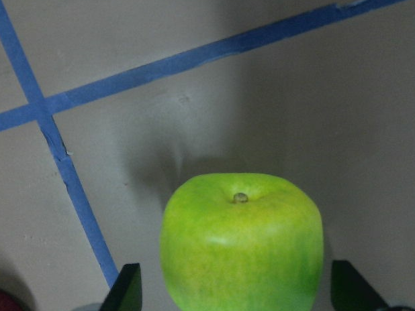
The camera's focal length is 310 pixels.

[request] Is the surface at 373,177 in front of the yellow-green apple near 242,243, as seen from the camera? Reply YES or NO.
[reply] NO.
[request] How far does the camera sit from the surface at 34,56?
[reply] 6.8 inches.
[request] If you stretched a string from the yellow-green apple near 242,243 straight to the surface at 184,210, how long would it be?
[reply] 1.1 inches.
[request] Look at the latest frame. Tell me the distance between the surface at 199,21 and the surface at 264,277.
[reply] 5.2 inches.
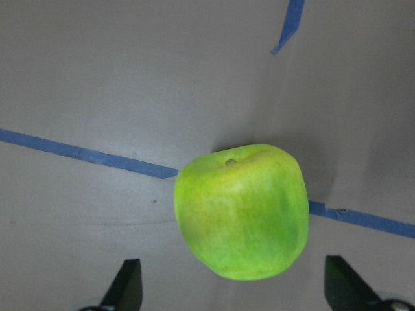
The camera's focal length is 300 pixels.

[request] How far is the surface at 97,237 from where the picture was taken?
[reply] 9.8 inches.
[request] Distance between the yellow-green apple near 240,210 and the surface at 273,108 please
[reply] 3.4 inches.
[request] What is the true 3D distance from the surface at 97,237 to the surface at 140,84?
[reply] 5.1 inches.
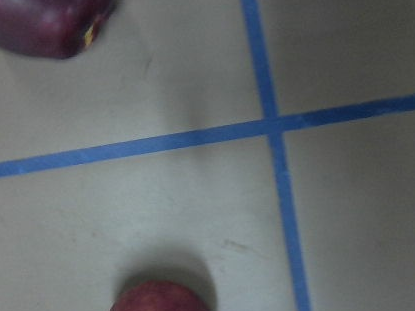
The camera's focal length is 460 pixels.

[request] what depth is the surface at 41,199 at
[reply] 12.0 inches.
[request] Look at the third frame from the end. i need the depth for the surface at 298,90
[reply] 6.9 inches.
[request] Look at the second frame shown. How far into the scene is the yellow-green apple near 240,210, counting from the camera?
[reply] 6.1 inches.
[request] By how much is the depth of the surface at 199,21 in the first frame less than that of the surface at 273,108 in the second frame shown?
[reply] 1.6 inches.
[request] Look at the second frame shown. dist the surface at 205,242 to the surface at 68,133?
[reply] 5.7 inches.
